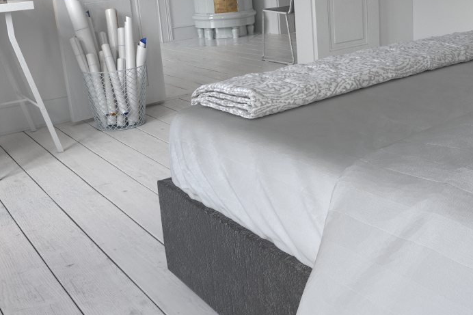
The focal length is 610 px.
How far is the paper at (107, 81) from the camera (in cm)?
352.4
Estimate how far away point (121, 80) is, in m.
3.53
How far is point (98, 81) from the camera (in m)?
3.45
